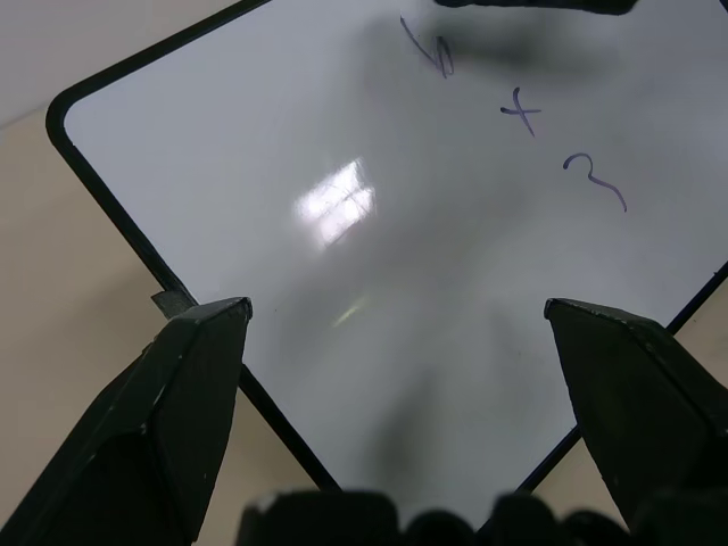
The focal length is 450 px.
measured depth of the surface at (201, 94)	146mm
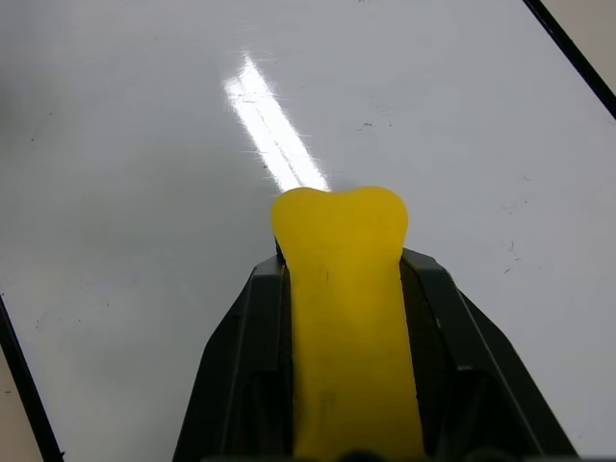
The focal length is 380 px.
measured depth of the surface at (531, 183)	128mm
